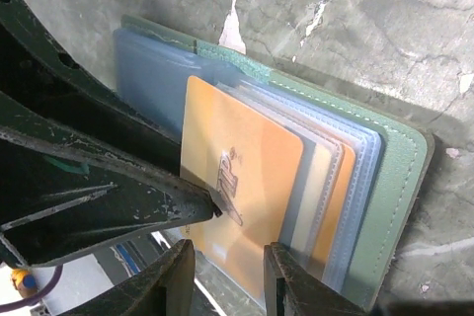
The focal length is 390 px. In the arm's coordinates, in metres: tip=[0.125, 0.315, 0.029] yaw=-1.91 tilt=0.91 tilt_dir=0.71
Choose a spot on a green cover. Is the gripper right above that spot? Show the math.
Green cover: at (400, 174)
Spot straight below the gripper: (253, 236)
Gap right in the picture: about 0.051 m
Gap up in the picture: about 0.040 m
Picture right, in the arm's axes = (cos(yaw), sin(yaw)) = (cos(-1.91), sin(-1.91)) = (-0.333, -0.943)
Picture up, in the arm's axes = (-sin(yaw), cos(yaw)) = (0.943, -0.333)
Move = gap right * picture right + gap up * picture up = 0.051 * (-0.333, -0.943) + 0.040 * (0.943, -0.333) = (0.021, -0.061) m
Goal = tip + move = (0.125, 0.315) + (0.021, -0.061) = (0.146, 0.254) m
Distance to move = sqrt(0.021^2 + (-0.061)^2) = 0.065 m
Lined up (within 0.02 m)? 0.065 >= 0.02, so no
